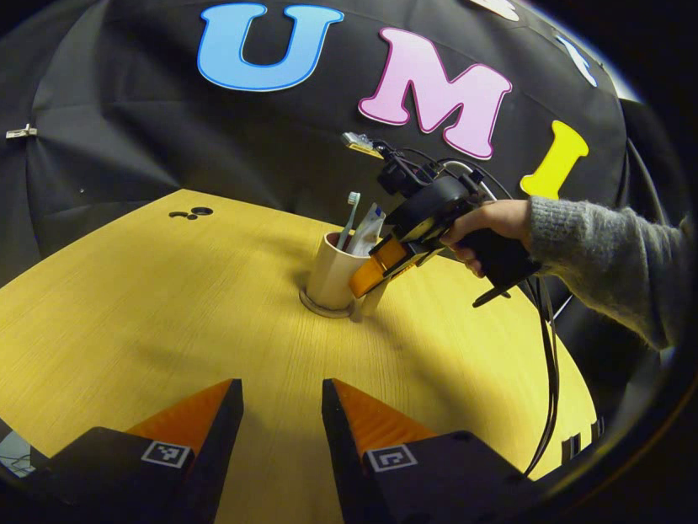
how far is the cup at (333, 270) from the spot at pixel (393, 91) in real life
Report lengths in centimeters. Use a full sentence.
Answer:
The real-world distance between the spot at pixel (393, 91) and the cup at (333, 270) is approximately 47.2 cm.
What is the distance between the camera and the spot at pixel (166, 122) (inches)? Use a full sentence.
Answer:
Looking through the camera, the spot at pixel (166, 122) is about 18.9 in away.
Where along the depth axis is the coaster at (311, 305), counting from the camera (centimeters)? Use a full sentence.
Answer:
The camera is separated from the coaster at (311, 305) by 39.9 cm.
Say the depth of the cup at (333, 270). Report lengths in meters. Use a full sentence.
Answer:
From where the picture was taken, the cup at (333, 270) is about 0.366 m away.
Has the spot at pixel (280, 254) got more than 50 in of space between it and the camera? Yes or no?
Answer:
no
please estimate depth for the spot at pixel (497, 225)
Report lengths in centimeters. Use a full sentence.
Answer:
The camera sees the spot at pixel (497, 225) at a depth of 24.0 cm.
